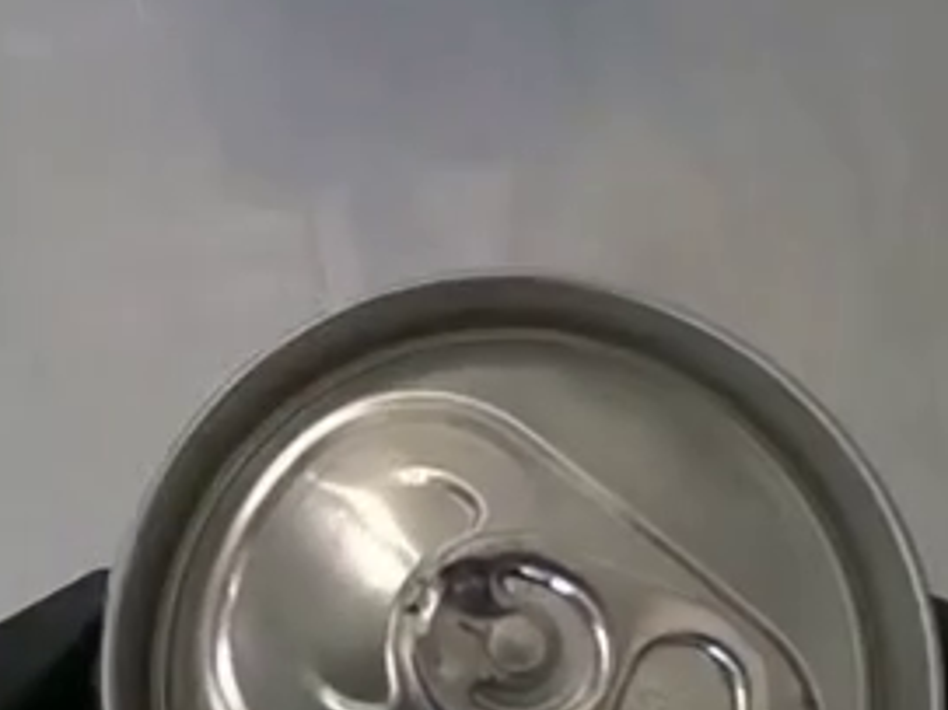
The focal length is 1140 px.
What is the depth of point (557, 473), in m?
0.089
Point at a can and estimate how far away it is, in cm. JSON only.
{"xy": [522, 648], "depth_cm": 8.1}
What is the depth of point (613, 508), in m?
0.088
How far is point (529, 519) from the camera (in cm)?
8.7
